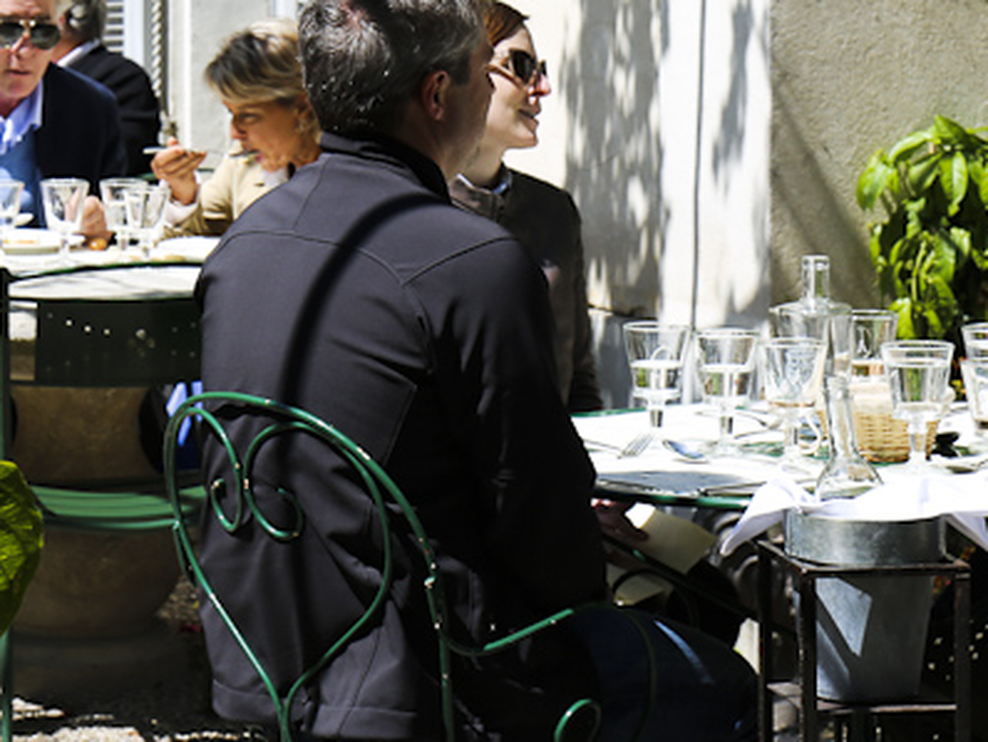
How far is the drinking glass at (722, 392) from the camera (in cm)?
385.2
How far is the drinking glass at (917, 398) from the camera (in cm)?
362.1
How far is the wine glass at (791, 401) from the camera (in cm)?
377.7
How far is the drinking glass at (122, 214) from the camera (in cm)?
575.8
